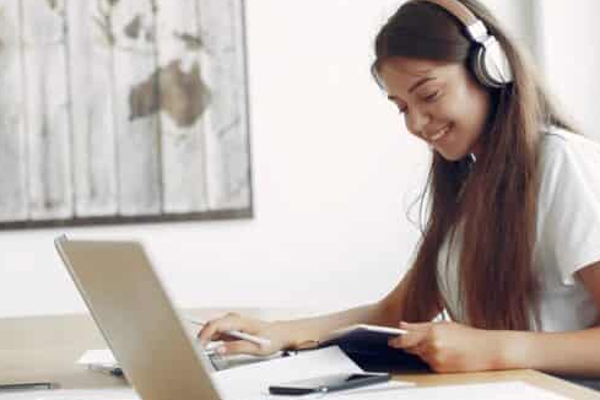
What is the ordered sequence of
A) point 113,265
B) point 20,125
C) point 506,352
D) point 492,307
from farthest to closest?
point 20,125 > point 492,307 > point 506,352 > point 113,265

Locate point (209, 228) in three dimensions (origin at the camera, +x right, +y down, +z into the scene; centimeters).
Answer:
(-28, 9, 412)

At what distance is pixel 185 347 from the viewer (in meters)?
1.03

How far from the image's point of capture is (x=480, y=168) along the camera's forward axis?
1.96m

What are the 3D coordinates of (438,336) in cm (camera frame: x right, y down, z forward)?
(16, 16, 155)

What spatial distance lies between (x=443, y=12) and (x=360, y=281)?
2.23 metres

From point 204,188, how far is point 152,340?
2.96 metres

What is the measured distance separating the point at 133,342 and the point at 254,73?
299 centimetres

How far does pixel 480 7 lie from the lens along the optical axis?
6.65ft

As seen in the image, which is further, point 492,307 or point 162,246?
point 162,246

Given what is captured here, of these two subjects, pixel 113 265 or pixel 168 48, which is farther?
pixel 168 48

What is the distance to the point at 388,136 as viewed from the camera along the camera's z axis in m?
4.20

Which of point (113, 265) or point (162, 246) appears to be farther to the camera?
point (162, 246)

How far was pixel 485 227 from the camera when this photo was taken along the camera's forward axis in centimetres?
188

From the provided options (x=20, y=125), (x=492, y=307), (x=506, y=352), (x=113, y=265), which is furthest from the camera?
(x=20, y=125)

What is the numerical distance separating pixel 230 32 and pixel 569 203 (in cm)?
242

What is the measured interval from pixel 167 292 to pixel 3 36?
10.3ft

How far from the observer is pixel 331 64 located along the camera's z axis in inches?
165

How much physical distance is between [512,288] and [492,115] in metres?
0.31

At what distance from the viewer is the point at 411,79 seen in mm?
2051

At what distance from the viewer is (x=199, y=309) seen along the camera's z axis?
2.87 m

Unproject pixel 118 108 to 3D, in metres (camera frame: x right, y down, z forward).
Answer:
(-0.54, -0.27, 4.06)

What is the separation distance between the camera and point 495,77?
1982 millimetres
